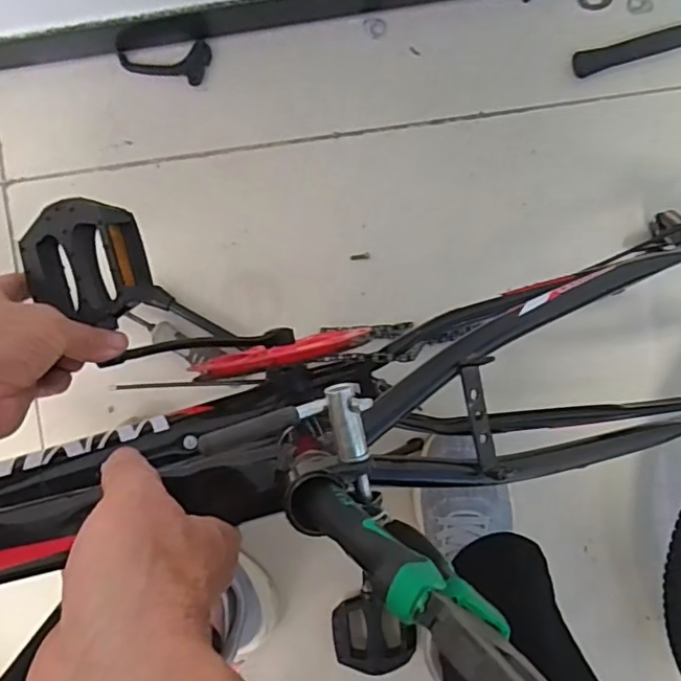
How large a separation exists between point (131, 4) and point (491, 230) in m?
0.42

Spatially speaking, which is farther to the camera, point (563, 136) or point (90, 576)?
point (563, 136)

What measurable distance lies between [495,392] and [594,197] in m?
0.23

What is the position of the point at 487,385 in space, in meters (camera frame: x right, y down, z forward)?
(0.160, 0.049, 0.646)

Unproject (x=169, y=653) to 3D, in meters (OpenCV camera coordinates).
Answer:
(-0.058, 0.107, 0.202)

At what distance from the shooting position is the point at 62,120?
0.70 m

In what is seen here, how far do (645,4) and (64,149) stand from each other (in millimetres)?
641

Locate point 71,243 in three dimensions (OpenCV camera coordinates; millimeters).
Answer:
(-188, -67, 433)

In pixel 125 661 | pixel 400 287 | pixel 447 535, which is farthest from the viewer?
pixel 400 287

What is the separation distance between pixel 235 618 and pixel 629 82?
682 mm

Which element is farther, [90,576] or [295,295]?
[295,295]

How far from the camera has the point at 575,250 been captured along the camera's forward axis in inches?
25.27

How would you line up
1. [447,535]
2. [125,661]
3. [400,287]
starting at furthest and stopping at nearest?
1. [400,287]
2. [447,535]
3. [125,661]

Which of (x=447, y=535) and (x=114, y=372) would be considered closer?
(x=447, y=535)

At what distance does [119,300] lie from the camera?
0.43 metres

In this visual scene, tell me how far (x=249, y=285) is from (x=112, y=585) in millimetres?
497

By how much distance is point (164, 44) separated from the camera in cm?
67.5

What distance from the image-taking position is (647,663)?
24.99 inches

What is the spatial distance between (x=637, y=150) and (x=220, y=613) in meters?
0.64

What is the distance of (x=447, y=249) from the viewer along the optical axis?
0.66 meters

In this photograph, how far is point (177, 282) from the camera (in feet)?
2.25

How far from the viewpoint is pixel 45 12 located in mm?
616

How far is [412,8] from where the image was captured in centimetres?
65.2
